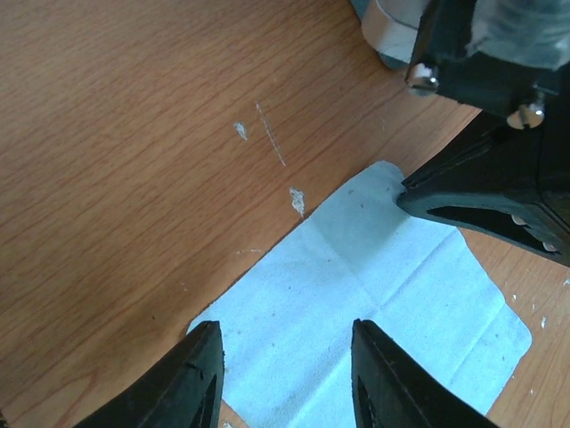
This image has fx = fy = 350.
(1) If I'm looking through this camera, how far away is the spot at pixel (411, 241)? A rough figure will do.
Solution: Around 17cm.
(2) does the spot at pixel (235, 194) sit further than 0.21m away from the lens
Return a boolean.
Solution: False
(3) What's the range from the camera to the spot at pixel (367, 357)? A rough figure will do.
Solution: Around 8cm.
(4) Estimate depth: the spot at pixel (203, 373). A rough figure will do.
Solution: Around 8cm.
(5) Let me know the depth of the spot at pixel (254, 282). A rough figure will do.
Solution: Around 14cm.
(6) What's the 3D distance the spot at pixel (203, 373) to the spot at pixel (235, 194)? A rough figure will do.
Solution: Around 8cm.
